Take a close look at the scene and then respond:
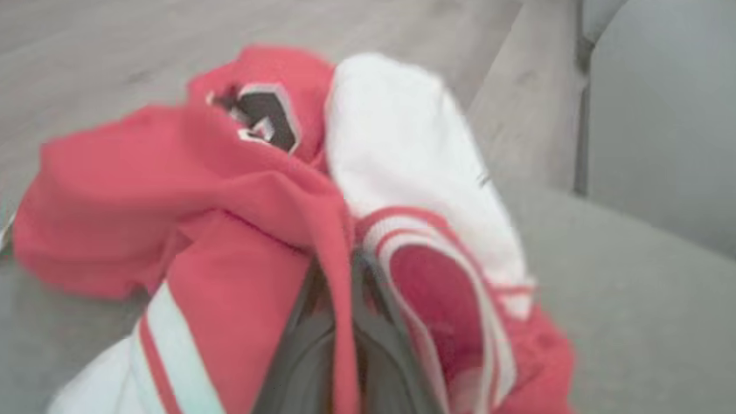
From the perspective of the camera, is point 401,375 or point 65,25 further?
point 65,25

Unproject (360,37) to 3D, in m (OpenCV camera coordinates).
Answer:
(-0.024, -0.506, 1.298)

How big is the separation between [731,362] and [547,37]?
5.687 feet

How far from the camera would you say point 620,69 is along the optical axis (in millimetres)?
964

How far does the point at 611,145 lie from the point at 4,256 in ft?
2.790

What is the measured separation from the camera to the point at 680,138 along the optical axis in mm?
568

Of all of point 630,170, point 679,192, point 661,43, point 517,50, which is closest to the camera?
point 679,192

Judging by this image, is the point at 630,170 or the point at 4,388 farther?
the point at 630,170

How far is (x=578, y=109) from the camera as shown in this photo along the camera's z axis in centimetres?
128.0

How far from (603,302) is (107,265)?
8.44 inches

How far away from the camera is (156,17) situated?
3.628 ft

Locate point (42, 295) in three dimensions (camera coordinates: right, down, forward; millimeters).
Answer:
(-125, 34, 154)

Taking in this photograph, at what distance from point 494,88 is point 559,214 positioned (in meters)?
1.082

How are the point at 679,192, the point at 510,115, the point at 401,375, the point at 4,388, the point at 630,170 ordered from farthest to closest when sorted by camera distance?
the point at 510,115
the point at 630,170
the point at 679,192
the point at 4,388
the point at 401,375

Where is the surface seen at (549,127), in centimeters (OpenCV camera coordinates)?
(47.1, -20.5, 115.1)

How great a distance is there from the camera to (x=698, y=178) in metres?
0.487

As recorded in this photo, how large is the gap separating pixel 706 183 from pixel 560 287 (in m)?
0.383

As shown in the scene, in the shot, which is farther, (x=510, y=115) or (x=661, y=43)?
(x=510, y=115)

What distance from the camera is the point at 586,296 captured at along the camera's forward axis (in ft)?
0.681

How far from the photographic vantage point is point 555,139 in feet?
3.665

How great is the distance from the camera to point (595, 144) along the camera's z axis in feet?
2.810

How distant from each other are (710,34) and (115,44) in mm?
1209

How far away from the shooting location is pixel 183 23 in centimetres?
111.2
